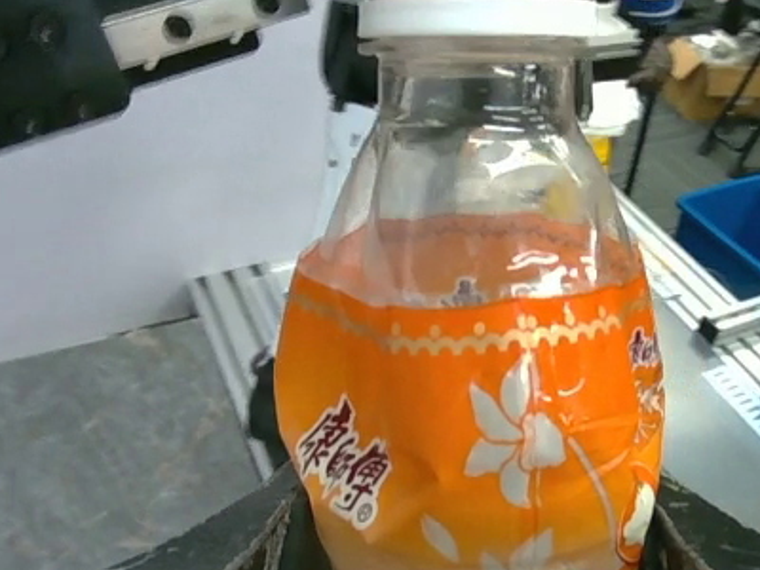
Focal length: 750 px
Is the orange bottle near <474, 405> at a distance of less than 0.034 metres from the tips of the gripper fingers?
no
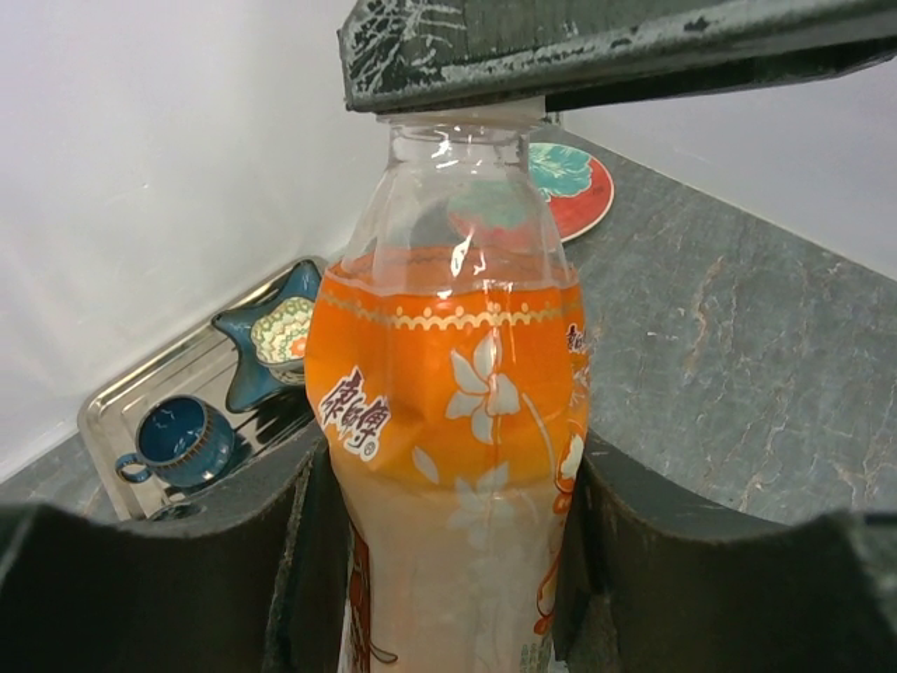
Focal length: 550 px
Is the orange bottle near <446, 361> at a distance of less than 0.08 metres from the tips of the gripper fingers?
yes
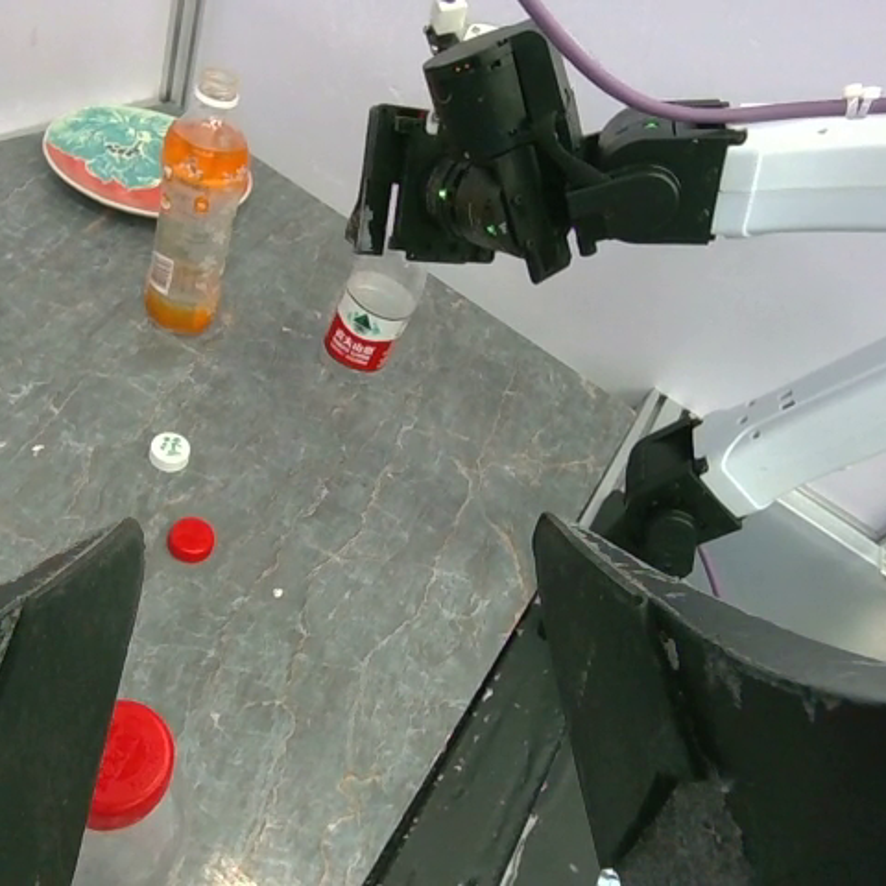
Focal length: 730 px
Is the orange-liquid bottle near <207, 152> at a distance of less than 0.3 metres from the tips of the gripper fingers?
no
